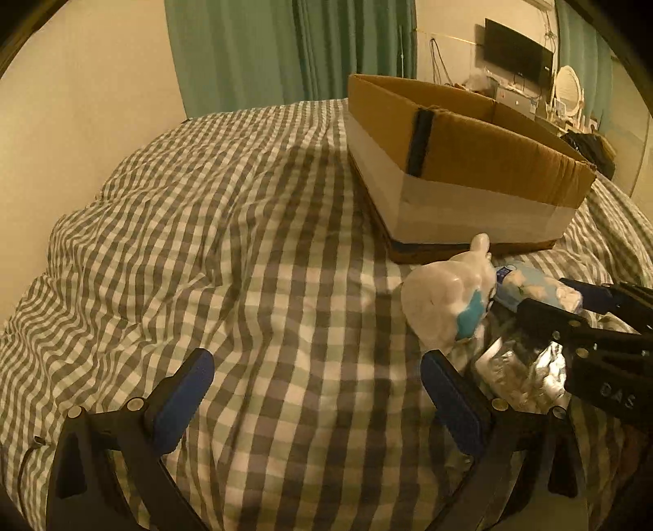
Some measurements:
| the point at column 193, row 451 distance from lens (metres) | 0.107 |
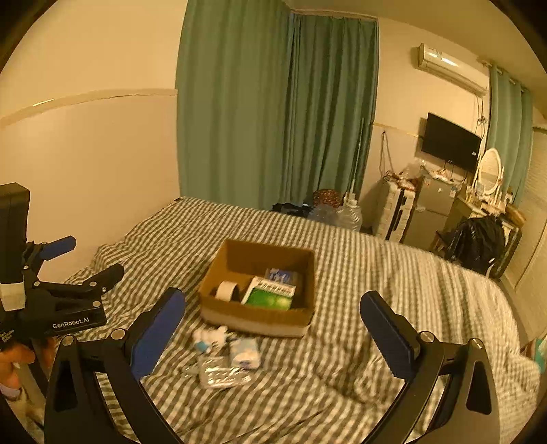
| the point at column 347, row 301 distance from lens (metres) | 0.484 |
